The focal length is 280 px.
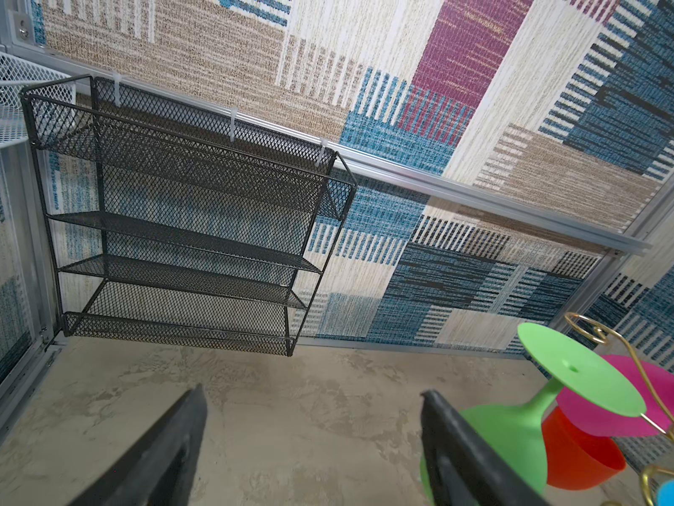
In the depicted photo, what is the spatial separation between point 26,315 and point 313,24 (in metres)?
0.613

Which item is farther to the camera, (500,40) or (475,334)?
(475,334)

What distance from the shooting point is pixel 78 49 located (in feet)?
1.050

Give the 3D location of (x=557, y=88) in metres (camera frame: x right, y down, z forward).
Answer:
(0.376, -0.265, 0.511)

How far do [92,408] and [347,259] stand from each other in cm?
46.4

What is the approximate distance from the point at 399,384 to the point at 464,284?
0.281 metres

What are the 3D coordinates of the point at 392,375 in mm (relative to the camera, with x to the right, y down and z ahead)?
(118, 249, 634)

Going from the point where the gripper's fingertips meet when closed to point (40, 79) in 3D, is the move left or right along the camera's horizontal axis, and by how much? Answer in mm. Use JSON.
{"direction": "left", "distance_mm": 306}

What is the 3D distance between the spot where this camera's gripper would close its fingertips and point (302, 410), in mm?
447

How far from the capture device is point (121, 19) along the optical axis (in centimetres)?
31.7

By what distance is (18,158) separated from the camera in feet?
1.108

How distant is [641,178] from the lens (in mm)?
678

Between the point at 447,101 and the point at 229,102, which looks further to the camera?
the point at 447,101

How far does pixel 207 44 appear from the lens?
1.155 feet

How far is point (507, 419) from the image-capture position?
24.4 cm

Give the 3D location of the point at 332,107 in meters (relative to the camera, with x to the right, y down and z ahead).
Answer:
(-0.009, -0.211, 0.434)

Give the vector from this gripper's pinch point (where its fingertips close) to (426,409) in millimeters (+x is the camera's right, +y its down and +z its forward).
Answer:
(36, -2, -3)

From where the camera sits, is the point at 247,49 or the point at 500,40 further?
the point at 500,40

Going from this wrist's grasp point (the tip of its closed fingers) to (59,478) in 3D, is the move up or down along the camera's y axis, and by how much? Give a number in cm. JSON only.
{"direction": "down", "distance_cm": 19.8}

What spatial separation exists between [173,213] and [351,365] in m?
0.445

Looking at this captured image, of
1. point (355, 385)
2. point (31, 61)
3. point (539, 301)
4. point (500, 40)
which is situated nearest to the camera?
point (31, 61)

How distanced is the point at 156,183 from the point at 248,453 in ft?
1.310

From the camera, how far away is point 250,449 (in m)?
0.411

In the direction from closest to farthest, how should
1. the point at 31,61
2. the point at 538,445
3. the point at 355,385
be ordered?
1. the point at 538,445
2. the point at 31,61
3. the point at 355,385

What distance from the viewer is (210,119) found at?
1.192ft

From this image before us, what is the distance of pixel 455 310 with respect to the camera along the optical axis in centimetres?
76.2

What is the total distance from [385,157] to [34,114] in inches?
17.63
